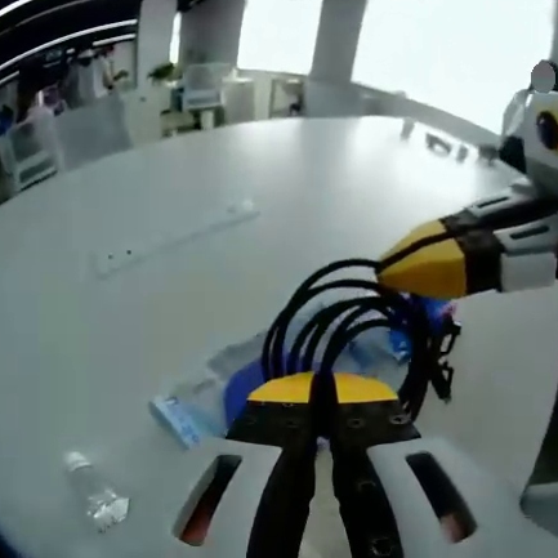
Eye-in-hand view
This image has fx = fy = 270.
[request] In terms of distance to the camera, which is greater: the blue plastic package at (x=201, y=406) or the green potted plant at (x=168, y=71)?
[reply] Probably the green potted plant.
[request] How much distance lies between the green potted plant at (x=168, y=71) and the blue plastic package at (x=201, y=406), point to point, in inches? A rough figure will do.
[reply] It's about 140 inches.
